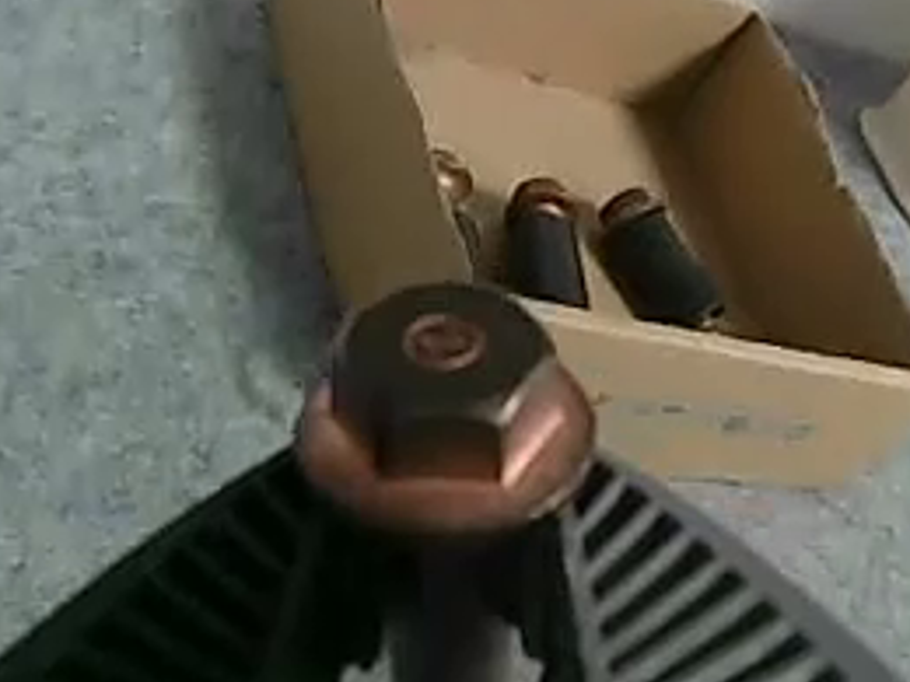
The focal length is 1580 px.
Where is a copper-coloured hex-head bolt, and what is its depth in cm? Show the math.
Location: (442, 428)
Endpoints: (306, 409), (589, 409)
Size in the image = 589 - 306 = 283 px
True size ~ 2.1 cm
Depth = focal length * true size / size in the image = 1580 * 2.1 / 283 = 11.7 cm
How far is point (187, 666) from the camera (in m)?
0.098
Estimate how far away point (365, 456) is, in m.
0.115
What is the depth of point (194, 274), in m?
0.361
